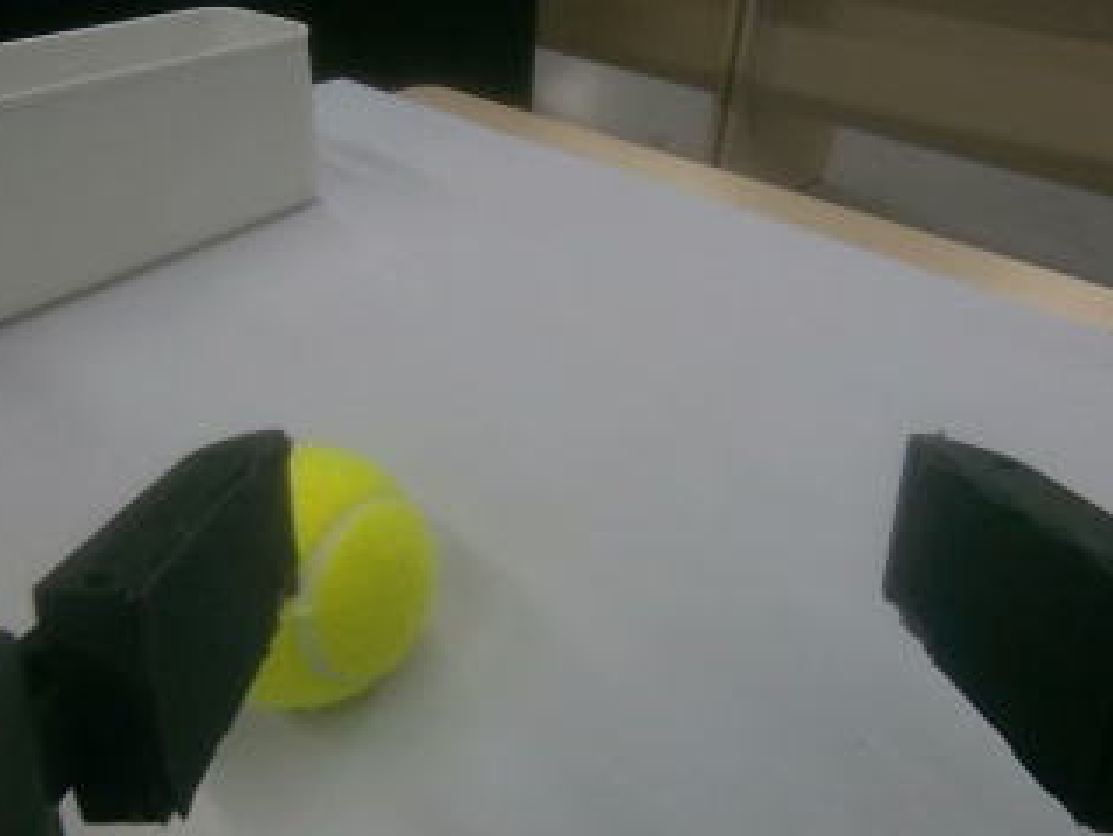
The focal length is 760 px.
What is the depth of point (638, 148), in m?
0.62
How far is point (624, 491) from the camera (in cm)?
27.5
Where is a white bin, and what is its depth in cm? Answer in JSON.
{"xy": [5, 169], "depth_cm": 32.4}
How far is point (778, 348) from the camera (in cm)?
34.7
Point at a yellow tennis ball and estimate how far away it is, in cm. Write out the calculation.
Location: (355, 613)
Edges: (331, 699), (371, 465)
Span in pixels = sqrt((371 - 331)**2 + (699 - 465)**2) = 237 px
True span ~ 5.8 cm
Distance = focal length * true span / span in pixels = 760 * 5.8 / 237 = 18.6 cm
